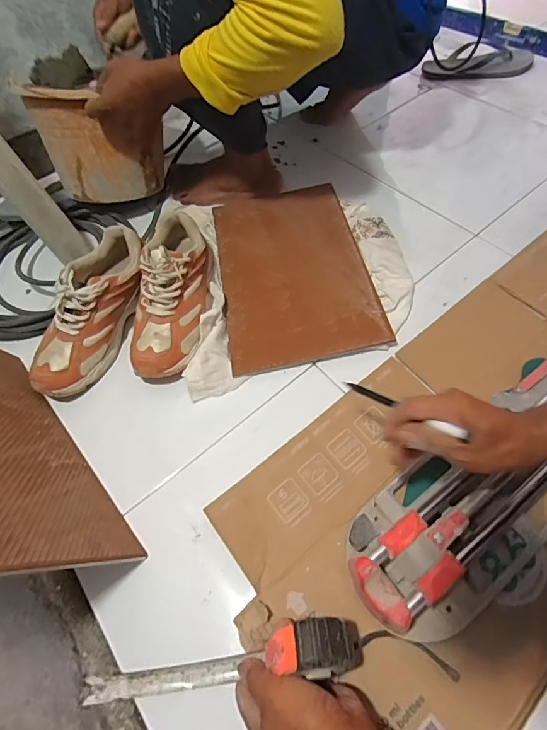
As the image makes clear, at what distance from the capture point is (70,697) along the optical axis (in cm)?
45.3

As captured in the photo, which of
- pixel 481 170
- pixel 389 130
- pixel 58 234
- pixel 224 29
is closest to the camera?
pixel 224 29

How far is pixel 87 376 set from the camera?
64.7 centimetres

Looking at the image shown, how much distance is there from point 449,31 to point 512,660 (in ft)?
5.081

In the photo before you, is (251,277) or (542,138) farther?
(542,138)

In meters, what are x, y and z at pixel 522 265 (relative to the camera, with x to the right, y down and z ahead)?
(0.425, -0.171, 0.682)

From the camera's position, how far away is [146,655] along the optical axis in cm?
46.8

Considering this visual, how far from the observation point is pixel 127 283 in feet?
2.123

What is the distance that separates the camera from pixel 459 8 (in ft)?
4.030

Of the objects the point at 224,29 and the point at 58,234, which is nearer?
the point at 224,29

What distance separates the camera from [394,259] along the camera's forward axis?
2.335ft

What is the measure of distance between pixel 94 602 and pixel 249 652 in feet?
0.629

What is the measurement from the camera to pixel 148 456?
2.003 feet

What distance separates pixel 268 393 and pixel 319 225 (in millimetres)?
337

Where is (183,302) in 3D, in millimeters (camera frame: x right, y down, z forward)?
(-137, -98, 638)

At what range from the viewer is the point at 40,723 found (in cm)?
39.7

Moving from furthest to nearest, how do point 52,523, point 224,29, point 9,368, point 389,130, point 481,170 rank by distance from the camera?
point 389,130 > point 481,170 > point 9,368 > point 224,29 > point 52,523

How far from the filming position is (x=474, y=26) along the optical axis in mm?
1154

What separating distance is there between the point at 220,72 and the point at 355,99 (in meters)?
0.620

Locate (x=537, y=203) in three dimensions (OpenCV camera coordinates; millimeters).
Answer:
(514, -314, 767)

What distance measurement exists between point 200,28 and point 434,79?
0.824m

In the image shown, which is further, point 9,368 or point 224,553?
point 9,368

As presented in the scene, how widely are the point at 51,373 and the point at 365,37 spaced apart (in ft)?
2.276
